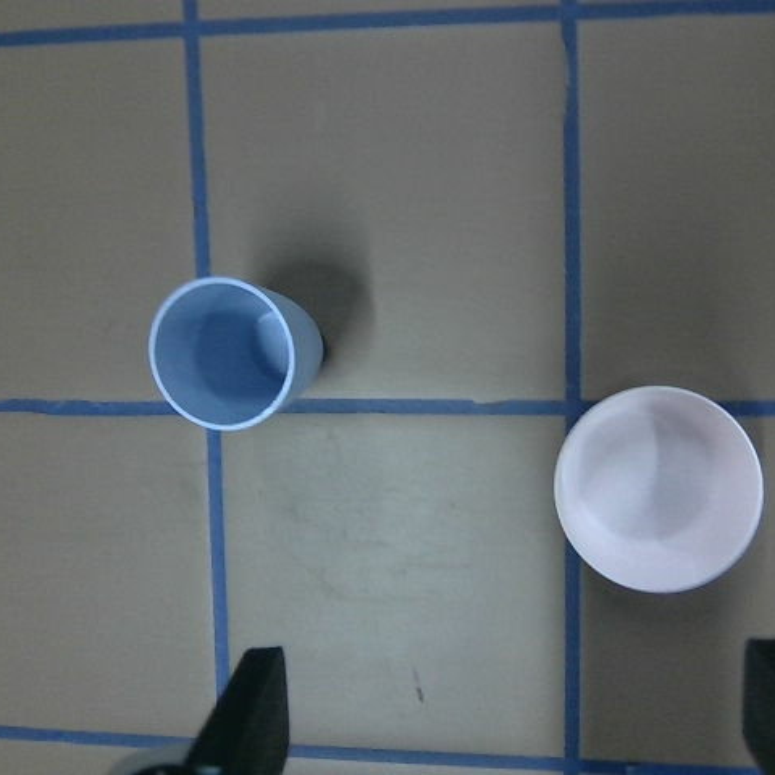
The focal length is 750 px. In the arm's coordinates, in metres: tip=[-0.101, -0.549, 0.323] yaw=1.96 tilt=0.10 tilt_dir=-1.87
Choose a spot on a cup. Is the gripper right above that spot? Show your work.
Cup: at (238, 347)
Spot straight below the gripper: (514, 453)
Error right in the picture: about -0.175 m
Error up in the picture: about 0.073 m
Picture right, in the arm's axes = (cos(yaw), sin(yaw)) = (cos(1.96), sin(1.96)) = (-0.379, 0.925)
Picture up, in the arm's axes = (-sin(yaw), cos(yaw)) = (-0.925, -0.379)
Move = error right * picture right + error up * picture up = -0.175 * (-0.379, 0.925) + 0.073 * (-0.925, -0.379) = (-0.001, -0.190) m
Goal = tip + move = (-0.101, -0.549) + (-0.001, -0.190) = (-0.102, -0.739) m
Distance to move = sqrt((-0.001)^2 + (-0.190)^2) = 0.190 m
Lined up (within 0.02 m)? 0.190 >= 0.02, so no
